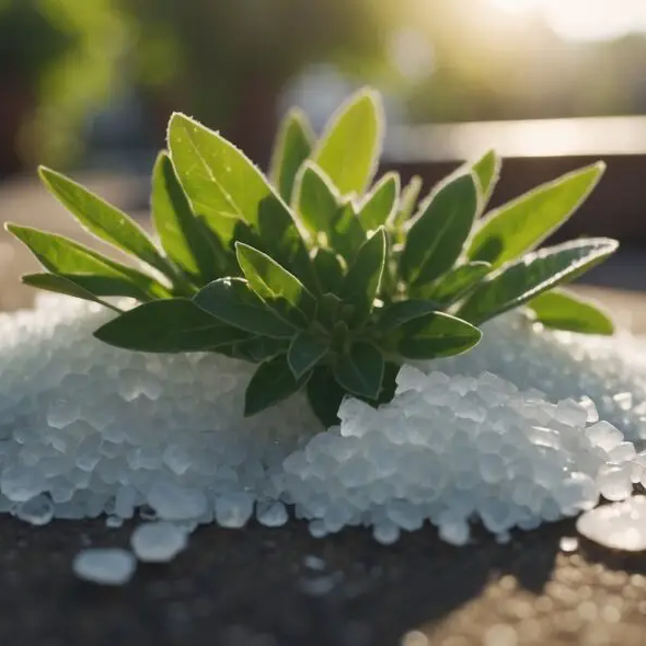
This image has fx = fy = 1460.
(1) Give the depth of the green plant relative to the camera. In inches, please. Answer in JSON.
Solution: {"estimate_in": 10.7}
(2) What is the distance between the camera and the white salt crystal at 624,523, in inches? Answer in JSON.
Solution: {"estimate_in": 9.7}
(3) What's the range from the camera to the spot at 553,268, in inches? Answer in JSON.
Solution: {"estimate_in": 11.0}
